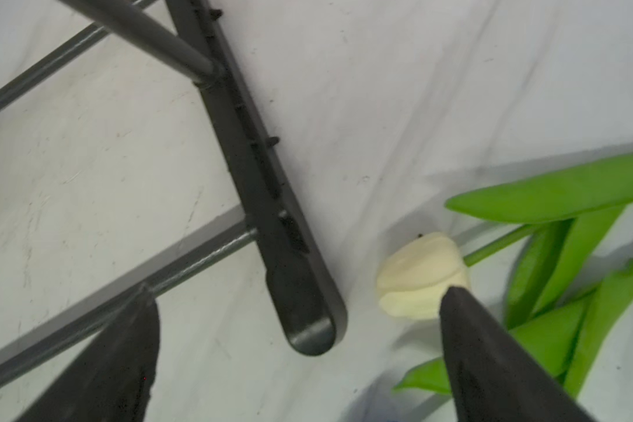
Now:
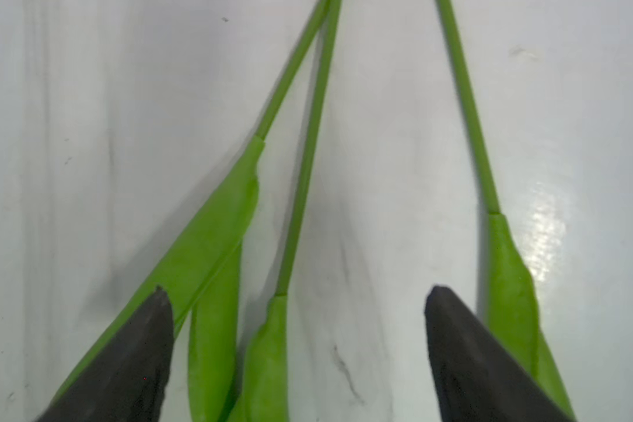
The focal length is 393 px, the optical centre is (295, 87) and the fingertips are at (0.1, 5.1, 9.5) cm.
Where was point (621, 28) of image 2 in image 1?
out of view
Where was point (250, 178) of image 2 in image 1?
out of view
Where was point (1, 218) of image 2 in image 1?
[415, 65]
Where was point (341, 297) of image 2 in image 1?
out of view
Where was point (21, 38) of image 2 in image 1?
out of view
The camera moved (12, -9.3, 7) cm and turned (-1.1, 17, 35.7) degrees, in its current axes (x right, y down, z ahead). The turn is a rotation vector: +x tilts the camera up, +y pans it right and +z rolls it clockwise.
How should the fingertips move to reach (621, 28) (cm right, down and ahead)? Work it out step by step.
In image 1: out of view, so can't triangulate
Depth by eye ~ 14.8 cm
Right of the camera = (x - centre x) * depth / focal length = (621 - 295) * 14.8 / 393 = 12.3 cm
Down from the camera = (y - centre y) * depth / focal length = (28 - 87) * 14.8 / 393 = -2.2 cm
Offset = (right, down, depth) - fingertips = (12.3, -2.2, 14.8) - (0.1, 5.1, 9.5) = (12.2, -7.3, 5.3) cm
Would closing now pinch that exact spot? no
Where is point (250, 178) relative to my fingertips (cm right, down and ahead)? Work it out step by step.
In image 1: out of view, so can't triangulate
Depth by eye ~ 15.8 cm
Right of the camera ~ -1.8 cm
Down from the camera ~ 3.4 cm
Offset = (right, down, depth) - fingertips = (-1.8, 3.4, 15.8) - (0.1, 5.1, 9.5) = (-1.9, -1.7, 6.3) cm
Would closing now pinch that exact spot? no
